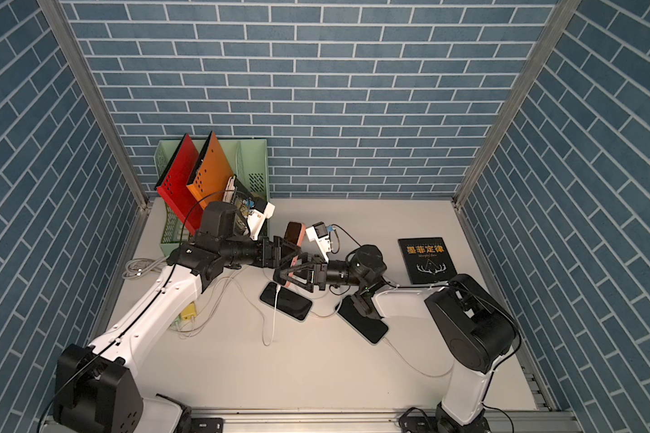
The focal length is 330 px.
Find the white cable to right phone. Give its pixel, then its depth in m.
(384, 337), 0.898 m
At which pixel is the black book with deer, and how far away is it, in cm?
(426, 259), 105.5 cm
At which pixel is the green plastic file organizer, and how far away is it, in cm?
(249, 162), 107.5 cm
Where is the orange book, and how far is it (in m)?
(212, 172), 0.903 m
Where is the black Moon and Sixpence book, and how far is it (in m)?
(243, 197), 0.999 m
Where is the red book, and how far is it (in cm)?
(184, 169), 87.8 cm
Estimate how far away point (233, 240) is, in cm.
67.0
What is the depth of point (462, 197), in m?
1.242
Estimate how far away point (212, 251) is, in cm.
61.9
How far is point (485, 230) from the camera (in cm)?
113.7
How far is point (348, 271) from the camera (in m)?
0.758
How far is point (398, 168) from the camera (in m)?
1.164
